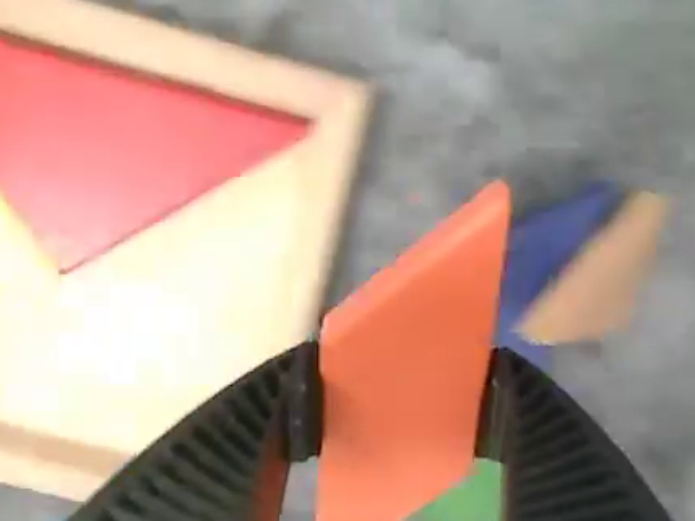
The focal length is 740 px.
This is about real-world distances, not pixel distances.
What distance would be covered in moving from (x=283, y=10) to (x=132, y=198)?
5.5 cm

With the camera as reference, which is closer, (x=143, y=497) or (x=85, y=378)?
(x=143, y=497)

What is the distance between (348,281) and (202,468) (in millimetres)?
93

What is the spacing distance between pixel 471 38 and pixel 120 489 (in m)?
0.121

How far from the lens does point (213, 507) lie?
0.289 ft

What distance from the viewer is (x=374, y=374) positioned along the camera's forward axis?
4.78 inches

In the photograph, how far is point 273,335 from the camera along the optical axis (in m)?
0.178

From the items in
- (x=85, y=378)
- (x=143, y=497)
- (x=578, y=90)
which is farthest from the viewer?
(x=85, y=378)

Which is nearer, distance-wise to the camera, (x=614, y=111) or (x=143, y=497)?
(x=143, y=497)

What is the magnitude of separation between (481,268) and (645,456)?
11.0cm

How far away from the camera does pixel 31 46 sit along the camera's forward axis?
0.162m

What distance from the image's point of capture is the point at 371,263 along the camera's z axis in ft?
0.596

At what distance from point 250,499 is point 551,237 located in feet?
0.342

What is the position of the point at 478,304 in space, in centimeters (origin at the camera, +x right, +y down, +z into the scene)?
(2.1, 0.7, 11.7)

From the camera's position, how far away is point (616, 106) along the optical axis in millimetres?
167

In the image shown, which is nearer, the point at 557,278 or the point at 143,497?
the point at 143,497

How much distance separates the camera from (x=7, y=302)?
0.183 meters

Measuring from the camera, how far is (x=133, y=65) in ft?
0.532

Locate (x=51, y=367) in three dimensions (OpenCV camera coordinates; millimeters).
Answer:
(-75, 27, 189)

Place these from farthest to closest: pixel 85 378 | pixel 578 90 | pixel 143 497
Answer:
pixel 85 378, pixel 578 90, pixel 143 497

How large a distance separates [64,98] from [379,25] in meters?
0.071

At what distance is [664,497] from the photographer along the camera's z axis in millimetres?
197

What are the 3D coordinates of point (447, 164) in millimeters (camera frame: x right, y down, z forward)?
(24, -23, 173)
